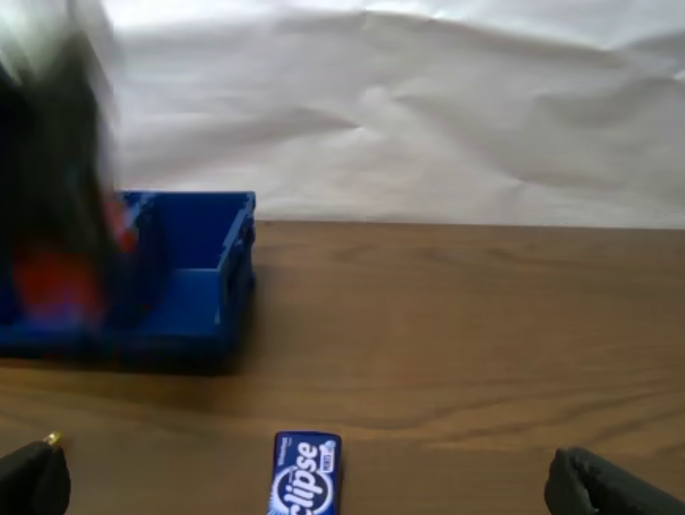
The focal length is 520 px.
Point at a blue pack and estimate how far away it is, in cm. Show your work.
Location: (303, 511)
Edge pixels: (270, 499), (338, 501)
Apparent size = sqrt((338 - 270)^2 + (501 - 499)^2) = 68 px
True size ≈ 3.3 cm
Depth = focal length * true size / apparent size = 520 * 3.3 / 68 = 25.2 cm
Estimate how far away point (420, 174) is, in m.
0.576
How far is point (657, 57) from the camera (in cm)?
50.9
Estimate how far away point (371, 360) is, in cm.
39.5
